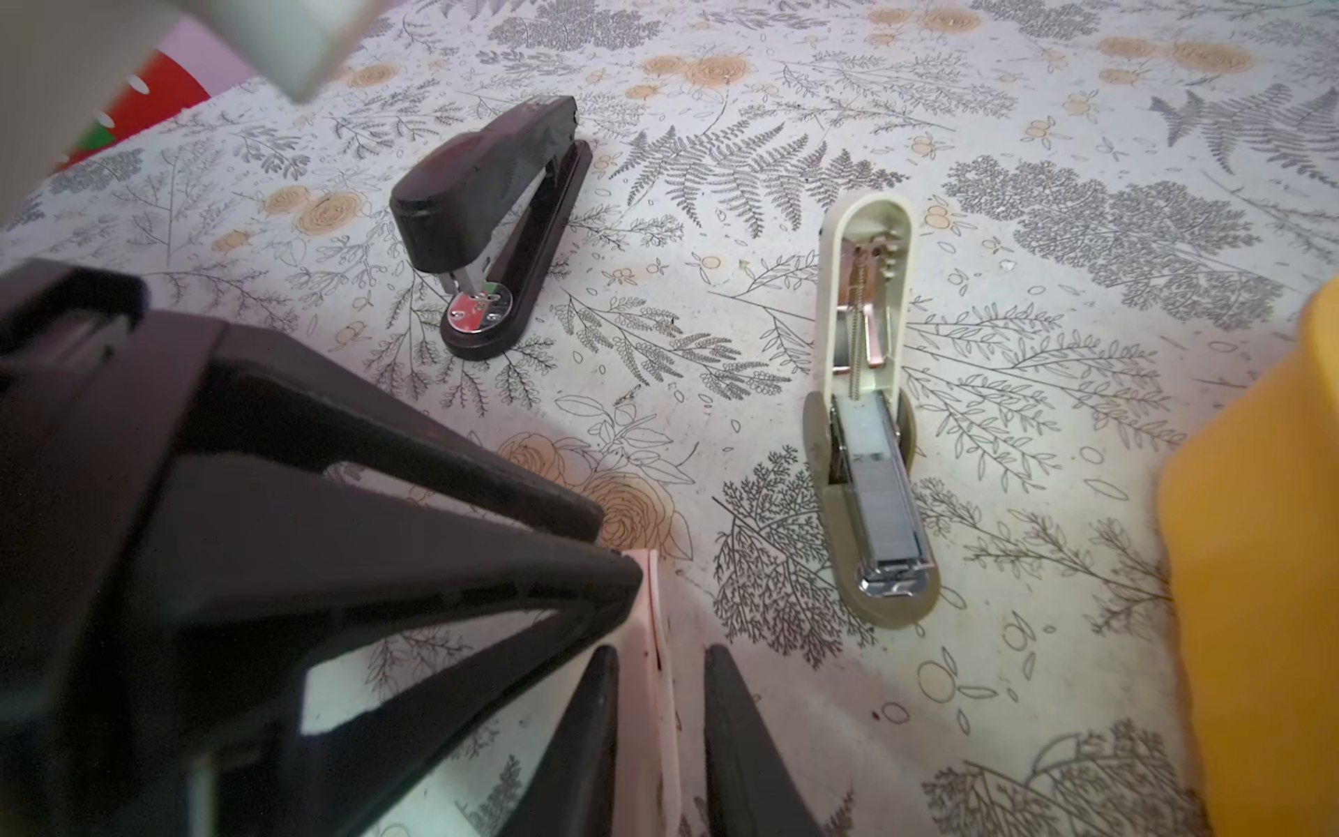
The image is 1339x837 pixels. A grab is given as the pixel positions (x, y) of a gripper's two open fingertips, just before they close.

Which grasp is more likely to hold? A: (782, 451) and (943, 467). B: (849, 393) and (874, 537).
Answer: A

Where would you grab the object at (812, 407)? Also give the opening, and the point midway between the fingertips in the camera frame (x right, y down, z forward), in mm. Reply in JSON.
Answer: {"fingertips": [[736, 317], [989, 327]], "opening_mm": 70, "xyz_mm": [58, -23, 138]}

